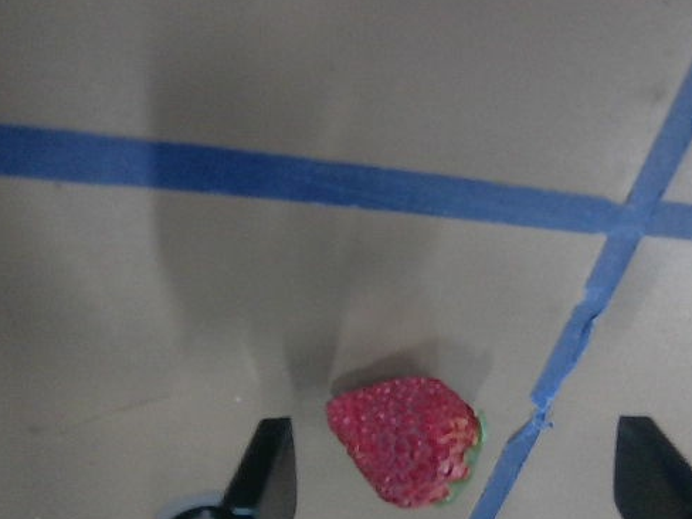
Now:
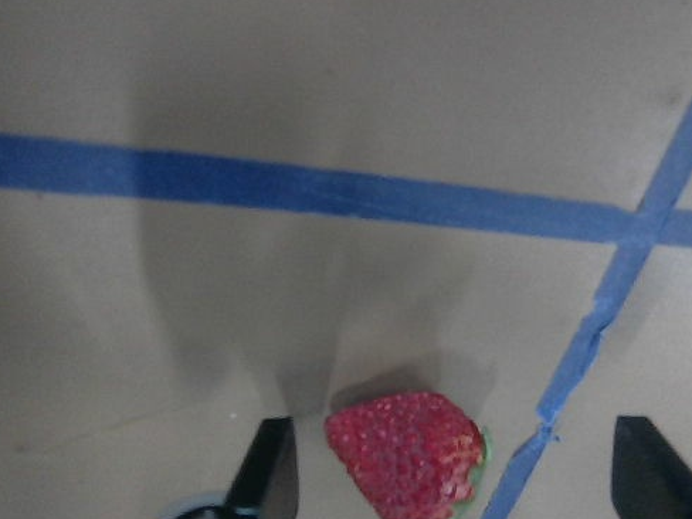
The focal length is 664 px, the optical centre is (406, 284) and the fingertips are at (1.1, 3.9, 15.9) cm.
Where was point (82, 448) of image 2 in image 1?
[94, 430]
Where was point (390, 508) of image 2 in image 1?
[389, 487]
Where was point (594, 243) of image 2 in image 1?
[585, 234]
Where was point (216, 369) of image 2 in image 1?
[222, 355]
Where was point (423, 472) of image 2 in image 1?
[420, 452]
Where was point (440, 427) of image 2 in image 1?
[437, 409]
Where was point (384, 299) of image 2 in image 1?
[384, 288]
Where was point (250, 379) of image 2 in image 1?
[255, 365]
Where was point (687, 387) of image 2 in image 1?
[677, 376]
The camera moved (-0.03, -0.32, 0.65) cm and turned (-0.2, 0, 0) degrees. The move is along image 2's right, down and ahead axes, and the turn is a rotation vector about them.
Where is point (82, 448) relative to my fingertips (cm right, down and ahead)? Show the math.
Match in image 1: (94, 430)
Lens distortion: small
Without the rotation = (94, 430) rotated by (0.2, 0, 0) degrees = (94, 428)
Parallax in y = 428 - 448 = -20 px
Pixels from centre = 428 - 284 = 144 px
Depth = (focal length * move down - pixels from centre * move ahead) / parallax = (664 * (-0.32) - 144 * 0.65) / (-20) = (-212.48 - 93.6) / (-20) = -306.08 / (-20) = 15.3 cm
Right of the camera = (x - centre x) * depth / focal length = (82 - 406) * 15.3 / 664 = -7.5 cm
Down from the camera = (y - centre y) * depth / focal length = (448 - 284) * 15.3 / 664 = 3.8 cm
Offset = (right, down, depth) - fingertips = (-7.5, 3.8, 15.3) - (1.1, 3.9, 15.9) = (-8.6, -0.1, -0.6) cm
Would closing now pinch that exact spot? no
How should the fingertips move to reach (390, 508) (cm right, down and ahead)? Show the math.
Match in image 1: (389, 487)
Lens distortion: small
Without the rotation = (389, 487) rotated by (0.2, 0, 0) degrees = (389, 484)
Parallax in y = 484 - 508 = -24 px
Pixels from centre = 484 - 284 = 200 px
Depth = (focal length * move down - pixels from centre * move ahead) / parallax = (664 * (-0.32) - 200 * 0.65) / (-24) = (-212.48 - 130) / (-24) = -342.48 / (-24) = 14.3 cm
Right of the camera = (x - centre x) * depth / focal length = (390 - 406) * 14.3 / 664 = -0.3 cm
Down from the camera = (y - centre y) * depth / focal length = (508 - 284) * 14.3 / 664 = 4.8 cm
Offset = (right, down, depth) - fingertips = (-0.3, 4.8, 14.3) - (1.1, 3.9, 15.9) = (-1.4, 0.9, -1.6) cm
Would closing now pinch that exact spot? yes
